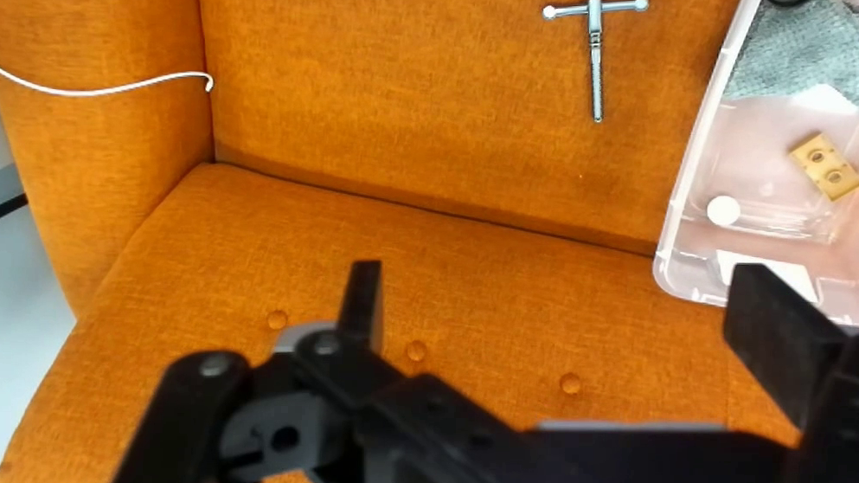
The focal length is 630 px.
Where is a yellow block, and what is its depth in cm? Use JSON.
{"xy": [827, 165], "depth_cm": 73.9}
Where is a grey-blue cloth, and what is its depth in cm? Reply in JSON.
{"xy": [830, 58], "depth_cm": 63.9}
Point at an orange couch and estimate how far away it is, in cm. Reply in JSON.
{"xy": [406, 67], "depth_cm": 80.2}
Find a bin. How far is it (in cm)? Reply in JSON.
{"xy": [701, 126], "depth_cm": 63.9}
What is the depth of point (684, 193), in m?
0.681
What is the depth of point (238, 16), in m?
0.833
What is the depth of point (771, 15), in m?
0.655
